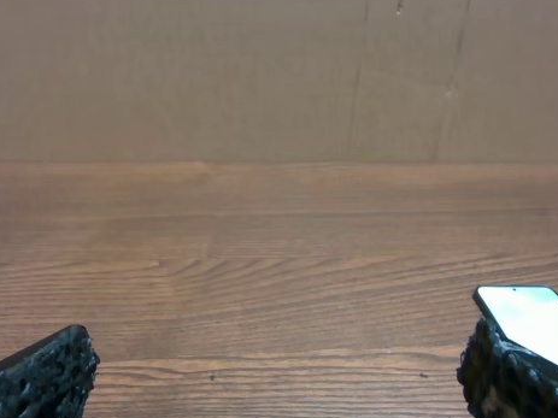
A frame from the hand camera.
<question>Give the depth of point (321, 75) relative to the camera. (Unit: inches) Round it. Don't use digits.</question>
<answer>Twenty-three inches.</answer>
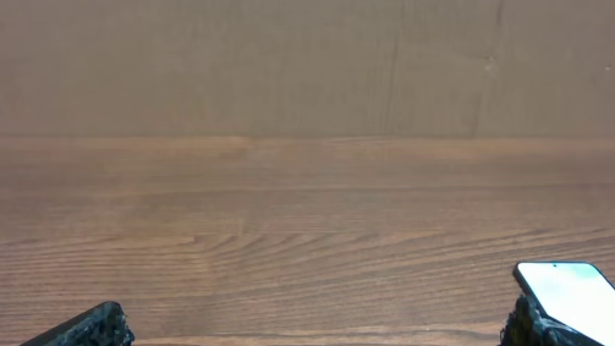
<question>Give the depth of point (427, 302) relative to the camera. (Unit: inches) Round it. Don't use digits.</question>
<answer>Thirteen inches.</answer>
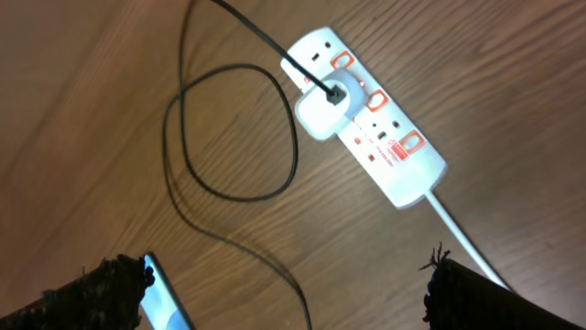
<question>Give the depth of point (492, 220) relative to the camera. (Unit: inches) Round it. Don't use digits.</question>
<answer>Twelve inches.</answer>
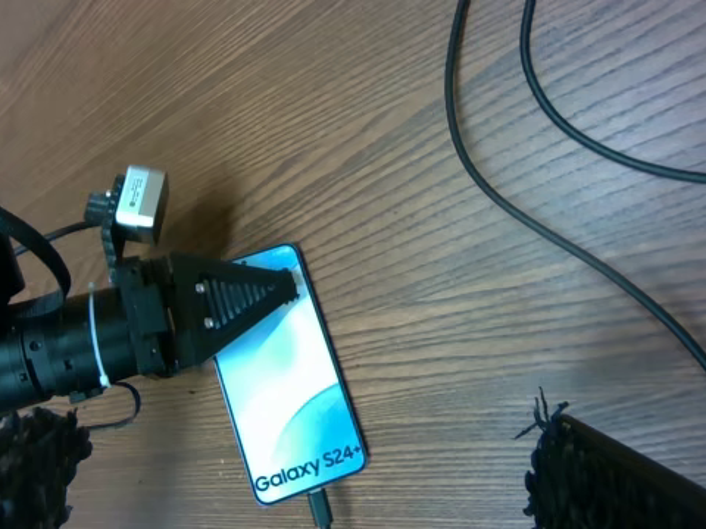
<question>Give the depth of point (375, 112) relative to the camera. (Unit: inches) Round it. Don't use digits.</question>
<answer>Twelve inches.</answer>
